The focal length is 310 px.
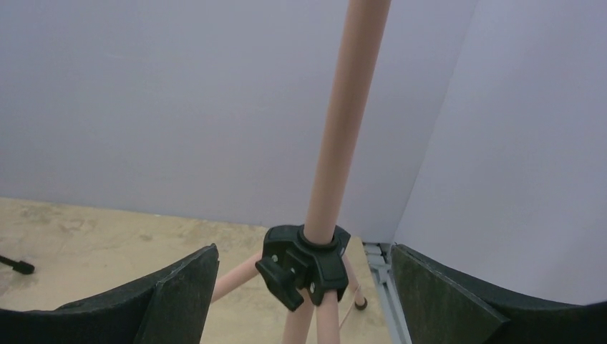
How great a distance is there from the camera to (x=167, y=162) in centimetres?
55.9

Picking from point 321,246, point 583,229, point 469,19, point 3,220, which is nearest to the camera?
point 321,246

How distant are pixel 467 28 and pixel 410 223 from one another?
340mm

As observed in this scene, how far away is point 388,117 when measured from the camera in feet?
1.773

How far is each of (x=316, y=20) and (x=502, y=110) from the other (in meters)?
0.289

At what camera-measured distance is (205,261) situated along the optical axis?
0.414 feet

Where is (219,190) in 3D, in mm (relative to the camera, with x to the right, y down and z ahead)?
(-170, 29, 589)

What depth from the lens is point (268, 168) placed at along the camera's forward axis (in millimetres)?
573

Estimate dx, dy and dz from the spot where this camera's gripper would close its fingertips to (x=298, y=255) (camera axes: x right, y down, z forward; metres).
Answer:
(-0.004, 0.012, 0.041)

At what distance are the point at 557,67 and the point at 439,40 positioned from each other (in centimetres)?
21.7

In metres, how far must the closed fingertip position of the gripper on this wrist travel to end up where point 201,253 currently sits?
0.047

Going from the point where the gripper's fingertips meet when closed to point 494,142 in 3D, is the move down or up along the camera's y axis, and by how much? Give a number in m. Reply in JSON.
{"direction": "up", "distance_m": 0.076}

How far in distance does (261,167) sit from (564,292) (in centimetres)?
45.0

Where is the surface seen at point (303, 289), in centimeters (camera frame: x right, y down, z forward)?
(-0.3, 7.1, 19.4)

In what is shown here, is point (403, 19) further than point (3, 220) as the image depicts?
No

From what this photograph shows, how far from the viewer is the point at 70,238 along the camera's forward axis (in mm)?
508

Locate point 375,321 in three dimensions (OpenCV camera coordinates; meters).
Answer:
(0.100, 0.218, 0.463)

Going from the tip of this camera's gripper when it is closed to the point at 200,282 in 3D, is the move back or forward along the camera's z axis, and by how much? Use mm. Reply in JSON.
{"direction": "back", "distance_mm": 27}

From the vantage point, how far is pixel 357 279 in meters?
0.535

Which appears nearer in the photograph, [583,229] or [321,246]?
[321,246]

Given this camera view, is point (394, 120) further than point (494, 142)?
Yes

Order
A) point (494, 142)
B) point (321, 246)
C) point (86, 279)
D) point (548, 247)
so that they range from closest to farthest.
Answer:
point (321, 246) → point (548, 247) → point (494, 142) → point (86, 279)

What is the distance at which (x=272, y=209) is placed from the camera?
0.611 m

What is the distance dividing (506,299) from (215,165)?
541mm

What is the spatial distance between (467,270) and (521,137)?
17.4cm

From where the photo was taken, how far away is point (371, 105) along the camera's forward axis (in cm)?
53.1

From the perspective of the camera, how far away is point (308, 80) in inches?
19.99
